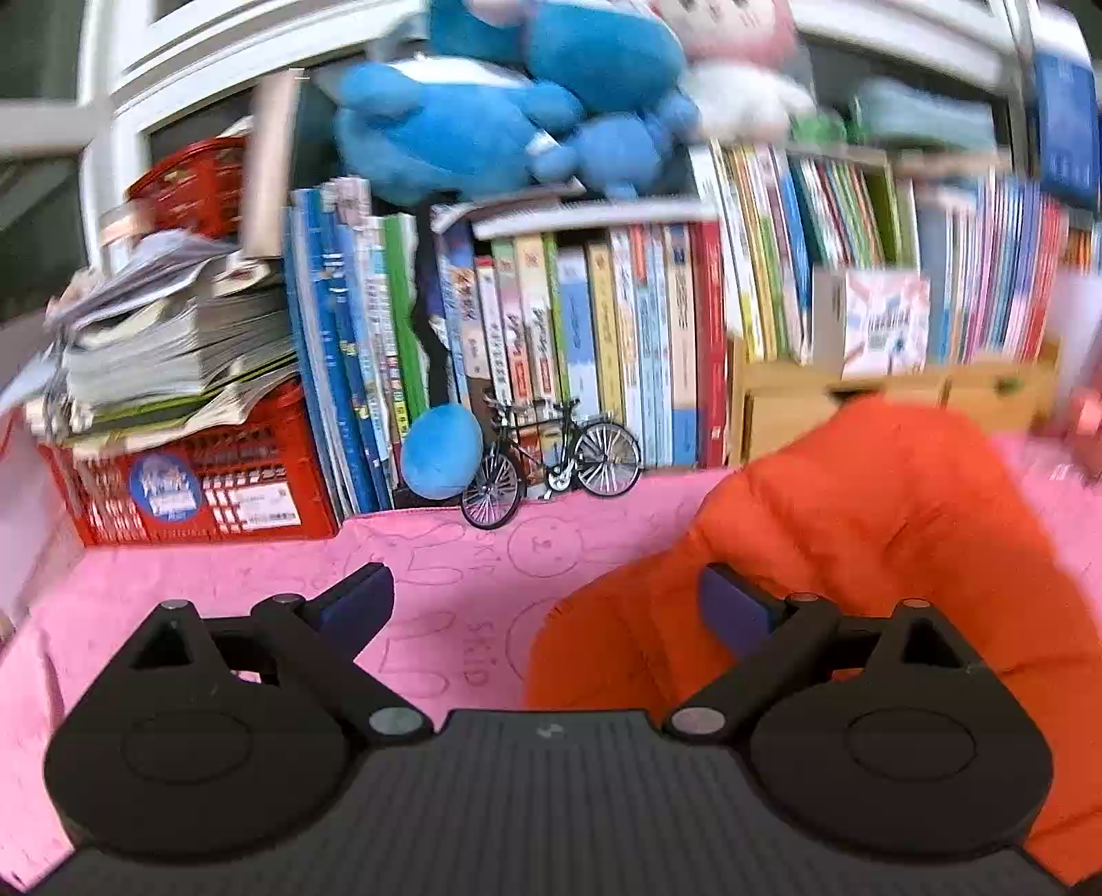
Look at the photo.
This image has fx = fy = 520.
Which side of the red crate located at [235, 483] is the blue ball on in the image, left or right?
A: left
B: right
B
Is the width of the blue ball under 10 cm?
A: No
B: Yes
B
